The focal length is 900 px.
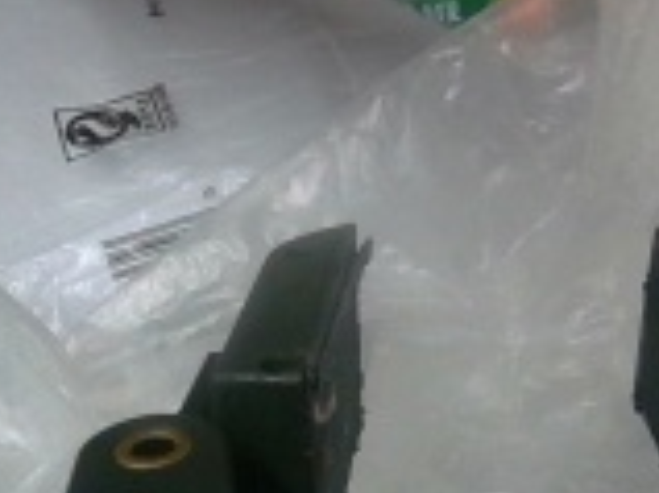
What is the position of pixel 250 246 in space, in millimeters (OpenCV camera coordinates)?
(-13, 0, 161)

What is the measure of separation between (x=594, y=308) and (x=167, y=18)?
11.2cm

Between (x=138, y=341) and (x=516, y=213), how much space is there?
0.235 feet

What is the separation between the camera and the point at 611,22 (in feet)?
0.62

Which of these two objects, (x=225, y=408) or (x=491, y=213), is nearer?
(x=225, y=408)

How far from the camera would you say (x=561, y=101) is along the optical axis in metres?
0.18

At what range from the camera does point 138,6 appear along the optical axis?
0.673 feet

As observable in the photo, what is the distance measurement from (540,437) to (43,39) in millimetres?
135

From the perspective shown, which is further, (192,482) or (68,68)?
(68,68)

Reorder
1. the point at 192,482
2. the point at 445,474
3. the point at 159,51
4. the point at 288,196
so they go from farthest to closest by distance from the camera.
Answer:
the point at 159,51, the point at 288,196, the point at 445,474, the point at 192,482

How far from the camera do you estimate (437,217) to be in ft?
0.54

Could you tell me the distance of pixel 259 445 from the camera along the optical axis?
7.4 cm

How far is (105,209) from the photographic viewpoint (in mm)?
170

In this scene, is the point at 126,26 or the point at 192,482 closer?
the point at 192,482

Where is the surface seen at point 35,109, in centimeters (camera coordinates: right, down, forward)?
(-5.8, -2.7, 18.6)

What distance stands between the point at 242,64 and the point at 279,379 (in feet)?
0.43

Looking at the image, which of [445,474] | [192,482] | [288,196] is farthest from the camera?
[288,196]

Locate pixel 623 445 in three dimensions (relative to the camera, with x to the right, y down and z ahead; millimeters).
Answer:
(44, 30, 130)

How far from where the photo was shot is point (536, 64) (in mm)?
181

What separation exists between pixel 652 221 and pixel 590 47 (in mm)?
42

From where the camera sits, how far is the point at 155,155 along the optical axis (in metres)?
0.17

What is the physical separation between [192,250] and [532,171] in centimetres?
6.6

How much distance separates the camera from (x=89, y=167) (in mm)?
175
